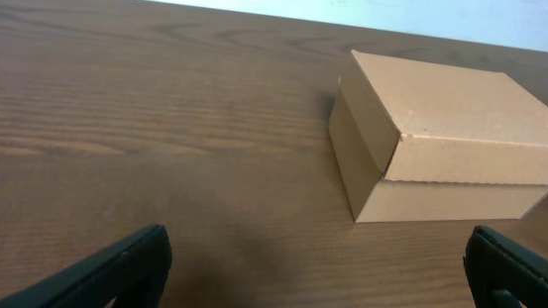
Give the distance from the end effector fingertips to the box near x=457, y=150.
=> 6.9 in
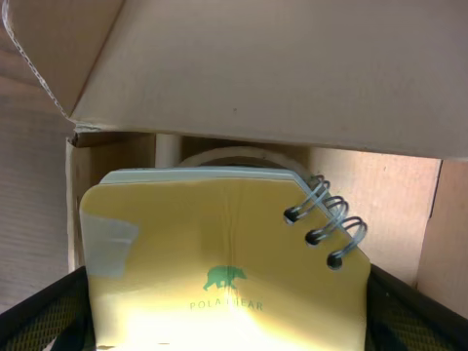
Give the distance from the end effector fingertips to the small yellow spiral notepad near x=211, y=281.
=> 0.3 in
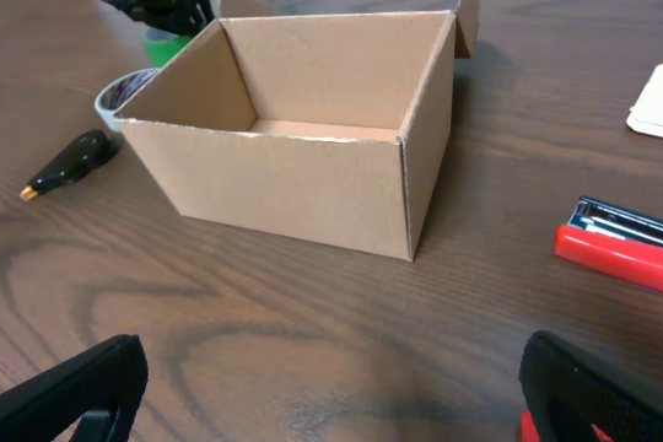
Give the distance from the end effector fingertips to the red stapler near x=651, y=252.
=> 8.1 in
